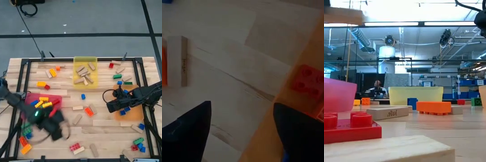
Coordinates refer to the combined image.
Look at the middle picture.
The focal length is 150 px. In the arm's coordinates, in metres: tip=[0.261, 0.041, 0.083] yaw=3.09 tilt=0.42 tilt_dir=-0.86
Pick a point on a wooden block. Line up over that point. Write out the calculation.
Wooden block: pixel (177, 61)
Going straight down, the gripper lands at: (258, 91)
Gap right in the image ~ -0.117 m
Gap up in the image ~ 0.042 m
Image right, in the arm's axes = (cos(yaw), sin(yaw)) = (cos(3.09), sin(3.09)) = (-0.999, 0.052)
Image up, in the arm's axes = (-sin(yaw), cos(yaw)) = (-0.052, -0.999)
Move = gap right * image right + gap up * image up = -0.117 * (-0.999, 0.052) + 0.042 * (-0.052, -0.999) = (0.115, -0.048) m
Target = tip + move = (0.261, 0.041) + (0.115, -0.048) = (0.376, -0.007) m
Length of the move = sqrt(0.115**2 + (-0.048)**2) = 0.125 m
Lined up to begin with (within 0.02 m)? 0.125 >= 0.02, so no
